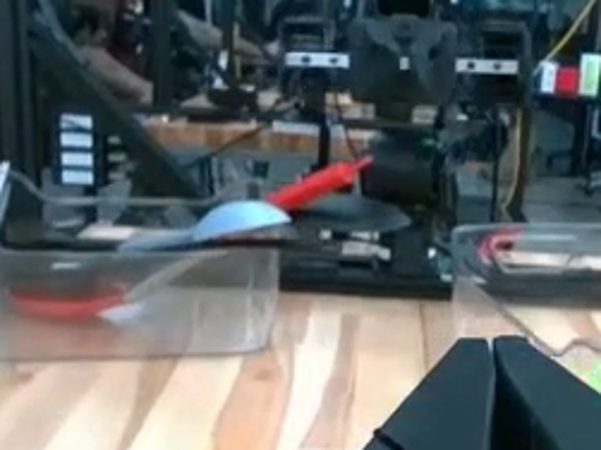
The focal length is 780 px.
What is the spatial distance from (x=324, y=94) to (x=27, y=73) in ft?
0.934

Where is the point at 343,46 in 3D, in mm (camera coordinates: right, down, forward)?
(35, -135, 598)

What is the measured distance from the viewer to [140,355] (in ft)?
1.969

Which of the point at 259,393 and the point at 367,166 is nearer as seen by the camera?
the point at 259,393

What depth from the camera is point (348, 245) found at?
31.48 inches

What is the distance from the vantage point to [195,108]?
6.456 ft

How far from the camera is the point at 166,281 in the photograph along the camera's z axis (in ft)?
1.920

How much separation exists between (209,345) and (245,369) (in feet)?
0.122

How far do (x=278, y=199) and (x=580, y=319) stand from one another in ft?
1.067

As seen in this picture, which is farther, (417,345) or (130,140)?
(130,140)

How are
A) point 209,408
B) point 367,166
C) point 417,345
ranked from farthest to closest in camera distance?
point 367,166
point 417,345
point 209,408

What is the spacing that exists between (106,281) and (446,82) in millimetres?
278

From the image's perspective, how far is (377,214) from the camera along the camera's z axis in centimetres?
74.0

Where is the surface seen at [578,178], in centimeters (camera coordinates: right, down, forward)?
(177.8, -30.2, 478.4)

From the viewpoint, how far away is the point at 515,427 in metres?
0.083

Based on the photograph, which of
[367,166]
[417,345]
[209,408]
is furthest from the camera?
[367,166]

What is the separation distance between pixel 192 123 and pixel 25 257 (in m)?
1.265

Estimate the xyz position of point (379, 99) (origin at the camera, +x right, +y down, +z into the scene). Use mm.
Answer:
(58, -89, 555)

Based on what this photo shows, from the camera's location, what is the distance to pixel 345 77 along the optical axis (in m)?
0.573

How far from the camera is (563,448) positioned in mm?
68

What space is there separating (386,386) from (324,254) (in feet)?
0.786

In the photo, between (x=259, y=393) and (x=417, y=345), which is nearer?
(x=259, y=393)

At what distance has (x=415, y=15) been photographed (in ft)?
1.904
